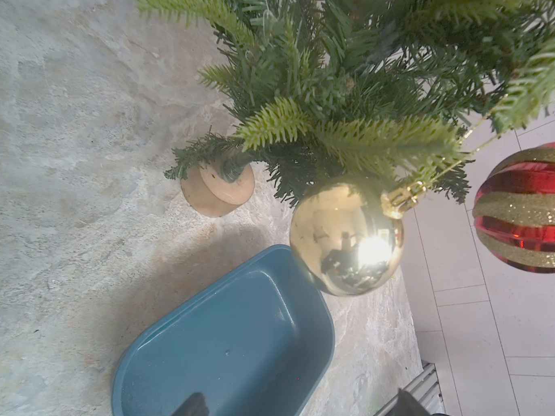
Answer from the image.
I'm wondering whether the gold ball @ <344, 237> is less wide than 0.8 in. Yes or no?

no

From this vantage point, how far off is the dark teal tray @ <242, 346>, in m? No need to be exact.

Depth: 0.34 m.

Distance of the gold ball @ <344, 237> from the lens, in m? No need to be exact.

Estimated at 0.12 m.

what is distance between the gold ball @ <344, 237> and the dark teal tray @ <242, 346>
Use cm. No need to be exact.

About 26 cm apart.

